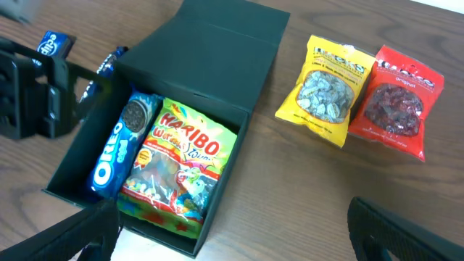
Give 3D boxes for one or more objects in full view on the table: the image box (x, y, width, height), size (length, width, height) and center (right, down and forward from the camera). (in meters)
- red candy bag: [349, 46, 95, 116], [0.162, 0.111, 0.035], [0.261, -0.044, 0.371] m
- yellow candy bag: [276, 36, 99, 111], [0.168, 0.111, 0.032], [0.153, -0.071, 0.380] m

